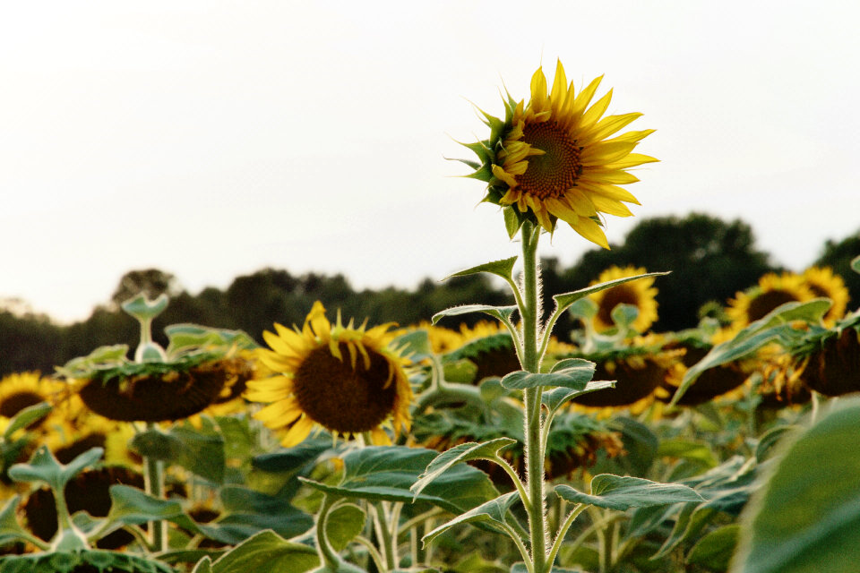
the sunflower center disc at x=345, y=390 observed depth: 1.271m
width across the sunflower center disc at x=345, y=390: 0.113m
